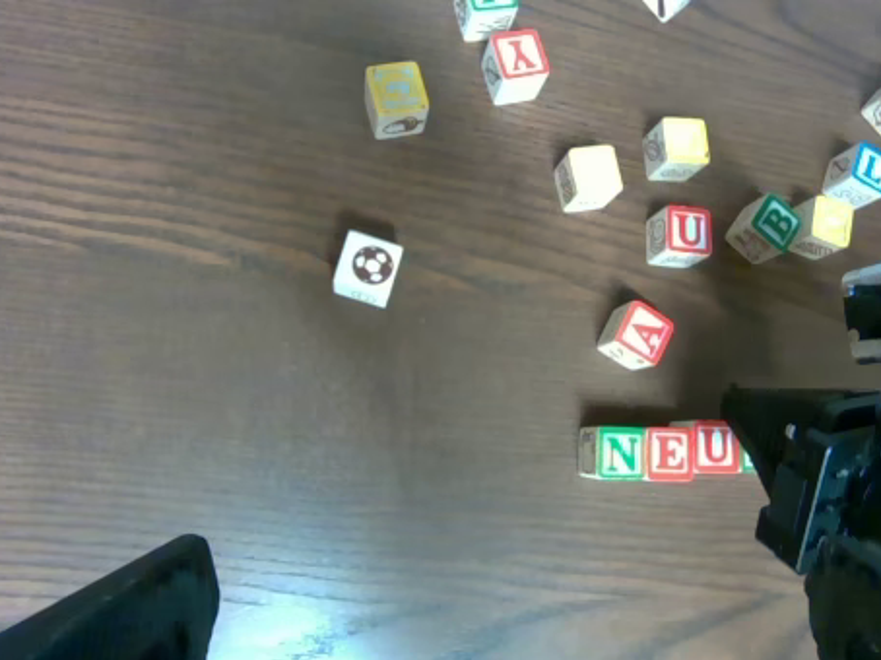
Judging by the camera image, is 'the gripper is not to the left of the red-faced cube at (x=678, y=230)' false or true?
false
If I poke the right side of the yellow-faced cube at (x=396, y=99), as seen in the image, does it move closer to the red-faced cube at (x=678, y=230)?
no
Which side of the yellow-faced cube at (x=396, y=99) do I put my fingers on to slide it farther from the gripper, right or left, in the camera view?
right
